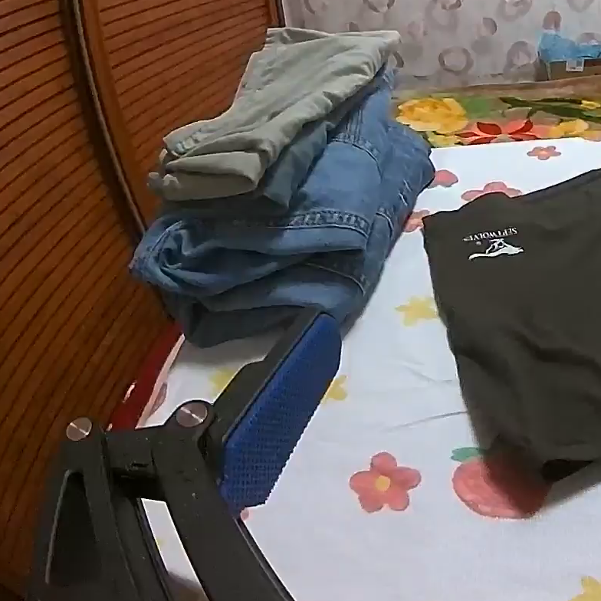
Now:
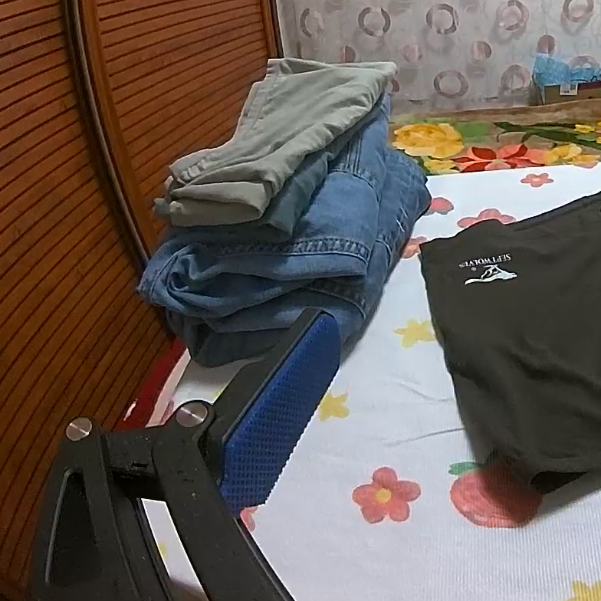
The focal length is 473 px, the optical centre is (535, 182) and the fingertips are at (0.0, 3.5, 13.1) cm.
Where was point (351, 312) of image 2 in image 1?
[350, 289]
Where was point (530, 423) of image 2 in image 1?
[538, 409]
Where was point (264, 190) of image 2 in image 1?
[258, 160]
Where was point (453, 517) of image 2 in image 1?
[456, 506]
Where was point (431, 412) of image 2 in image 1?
[434, 395]
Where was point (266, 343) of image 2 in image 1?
[263, 322]
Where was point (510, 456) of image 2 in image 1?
[517, 444]
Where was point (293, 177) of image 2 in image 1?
[289, 146]
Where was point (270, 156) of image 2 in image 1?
[266, 125]
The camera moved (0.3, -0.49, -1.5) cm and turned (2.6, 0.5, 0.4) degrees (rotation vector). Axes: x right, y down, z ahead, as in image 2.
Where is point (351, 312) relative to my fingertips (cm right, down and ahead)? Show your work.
In image 1: (350, 289)
Lens distortion: too large to triangulate
Estimated depth ≈ 29.3 cm
Right of the camera ≈ -12.4 cm
Down from the camera ≈ 8.7 cm
From the fingertips = (right, down, depth) − fingertips = (-12.4, 8.7, 29.3) − (0.0, 3.5, 13.1) = (-12.4, 5.2, 16.2) cm
Between the fingers? no
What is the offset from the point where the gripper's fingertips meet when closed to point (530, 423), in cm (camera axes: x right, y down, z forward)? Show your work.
In image 1: (538, 409)
Lens distortion: too large to triangulate
Estimated depth ≈ 23.3 cm
Right of the camera ≈ -0.3 cm
Down from the camera ≈ 13.1 cm
From the fingertips = (right, down, depth) − fingertips = (-0.3, 13.1, 23.3) − (0.0, 3.5, 13.1) = (-0.3, 9.6, 10.2) cm
Between the fingers? no
